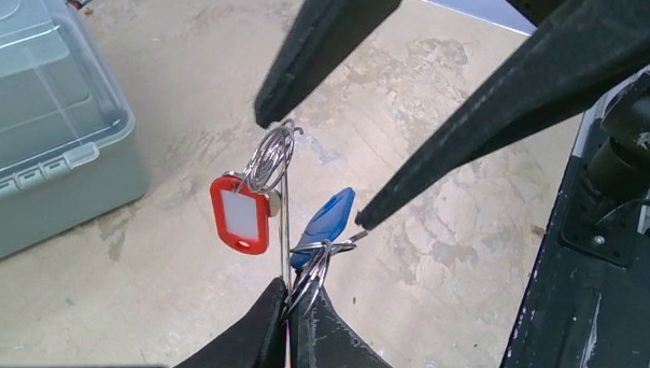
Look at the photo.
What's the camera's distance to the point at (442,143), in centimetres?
The camera is 9.5 centimetres from the point at (442,143).

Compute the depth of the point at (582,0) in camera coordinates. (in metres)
Close to 0.082 metres.

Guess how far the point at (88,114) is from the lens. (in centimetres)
Maybe 38.0 centimetres.

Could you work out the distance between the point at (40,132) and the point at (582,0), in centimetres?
They're about 39.1 centimetres apart.

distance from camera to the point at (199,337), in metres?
Depth: 0.407 metres.

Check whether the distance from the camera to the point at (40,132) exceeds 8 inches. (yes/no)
yes

